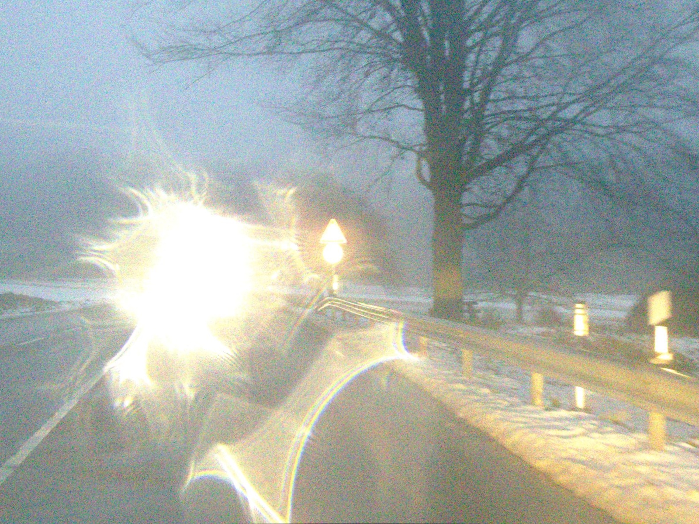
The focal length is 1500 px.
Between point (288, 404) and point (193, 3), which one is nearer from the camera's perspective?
point (288, 404)

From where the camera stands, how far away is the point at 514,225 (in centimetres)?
2769

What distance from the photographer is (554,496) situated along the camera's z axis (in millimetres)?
9677

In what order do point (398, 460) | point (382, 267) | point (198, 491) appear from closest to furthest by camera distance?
point (198, 491), point (398, 460), point (382, 267)

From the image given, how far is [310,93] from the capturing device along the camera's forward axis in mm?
27496

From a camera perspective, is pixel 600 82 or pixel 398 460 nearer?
pixel 398 460

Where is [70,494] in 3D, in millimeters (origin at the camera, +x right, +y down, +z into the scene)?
(-1825, 1511, 9801)

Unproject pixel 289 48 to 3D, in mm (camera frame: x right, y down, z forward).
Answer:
(-1117, -3954, 27837)

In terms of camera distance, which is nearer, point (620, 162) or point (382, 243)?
point (620, 162)

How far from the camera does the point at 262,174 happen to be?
45809 millimetres

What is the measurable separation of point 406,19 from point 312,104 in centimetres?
575

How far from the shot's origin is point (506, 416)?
43.9ft

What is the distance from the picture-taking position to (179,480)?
10422mm

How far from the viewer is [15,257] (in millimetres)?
45044

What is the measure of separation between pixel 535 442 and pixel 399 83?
14.4 m

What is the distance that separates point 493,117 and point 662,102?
140 inches

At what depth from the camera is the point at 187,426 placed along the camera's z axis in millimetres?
13897

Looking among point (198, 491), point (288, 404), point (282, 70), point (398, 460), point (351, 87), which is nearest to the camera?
point (198, 491)

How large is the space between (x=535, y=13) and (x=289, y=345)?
21747 millimetres

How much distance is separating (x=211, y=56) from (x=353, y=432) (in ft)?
48.9

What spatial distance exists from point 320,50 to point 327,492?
749 inches

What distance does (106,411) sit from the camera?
592 inches

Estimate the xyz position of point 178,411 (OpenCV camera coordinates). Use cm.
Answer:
(-173, 150, 1518)
